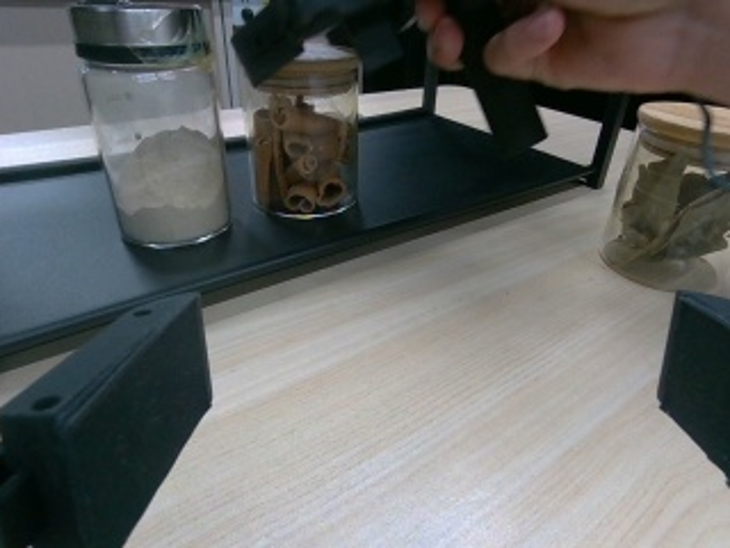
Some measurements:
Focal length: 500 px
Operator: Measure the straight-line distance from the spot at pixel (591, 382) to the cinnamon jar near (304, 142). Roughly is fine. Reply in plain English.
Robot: distance from the spot at pixel (591, 382) to the cinnamon jar near (304, 142) is roughly 20 centimetres
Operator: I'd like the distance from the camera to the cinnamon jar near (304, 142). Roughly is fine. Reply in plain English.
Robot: The depth at the cinnamon jar near (304, 142) is 30 centimetres.
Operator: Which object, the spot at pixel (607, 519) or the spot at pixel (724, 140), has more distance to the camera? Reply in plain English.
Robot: Between the spot at pixel (607, 519) and the spot at pixel (724, 140), the one lying at greater depth is the spot at pixel (724, 140).
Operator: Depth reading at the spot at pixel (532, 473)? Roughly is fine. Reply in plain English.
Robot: The spot at pixel (532, 473) is at a depth of 17 centimetres.
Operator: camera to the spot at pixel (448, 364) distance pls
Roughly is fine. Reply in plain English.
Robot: The spot at pixel (448, 364) has a depth from the camera of 21 centimetres.
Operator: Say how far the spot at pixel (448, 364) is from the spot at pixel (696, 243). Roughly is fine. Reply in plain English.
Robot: As the crow flies, the spot at pixel (448, 364) to the spot at pixel (696, 243) is 15 centimetres.
